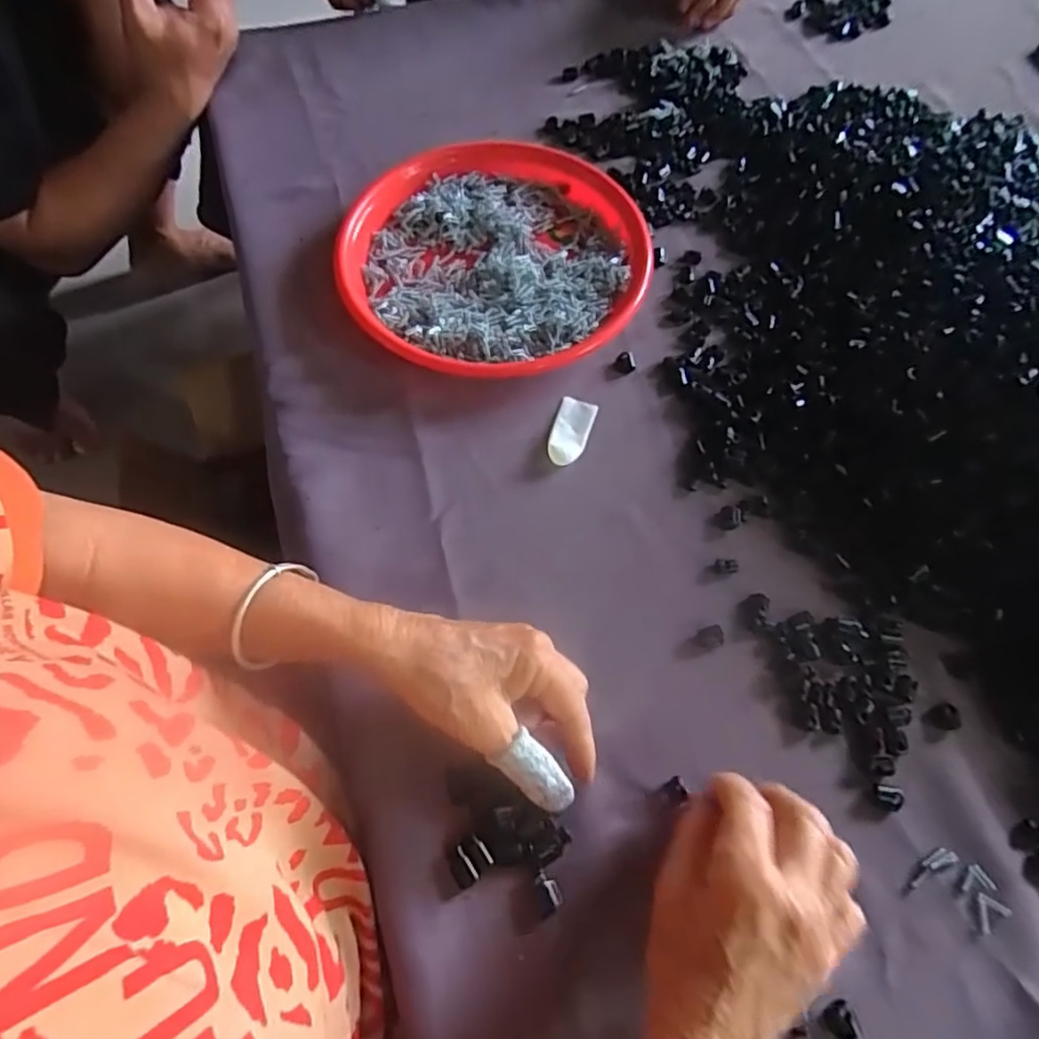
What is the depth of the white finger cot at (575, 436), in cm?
45.4
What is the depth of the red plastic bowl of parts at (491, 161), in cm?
50.4
